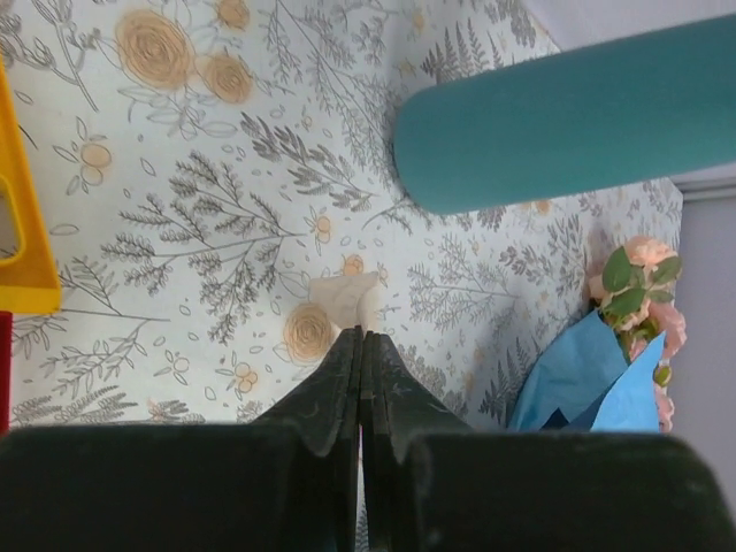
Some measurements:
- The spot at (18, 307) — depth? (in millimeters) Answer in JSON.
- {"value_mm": 193}
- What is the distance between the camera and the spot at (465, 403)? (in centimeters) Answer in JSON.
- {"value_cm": 43}
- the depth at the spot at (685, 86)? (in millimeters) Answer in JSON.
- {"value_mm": 236}
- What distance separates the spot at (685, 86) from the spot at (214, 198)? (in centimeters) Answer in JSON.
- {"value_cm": 25}
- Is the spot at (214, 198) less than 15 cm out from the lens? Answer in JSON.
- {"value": false}
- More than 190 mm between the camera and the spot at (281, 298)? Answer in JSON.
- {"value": true}
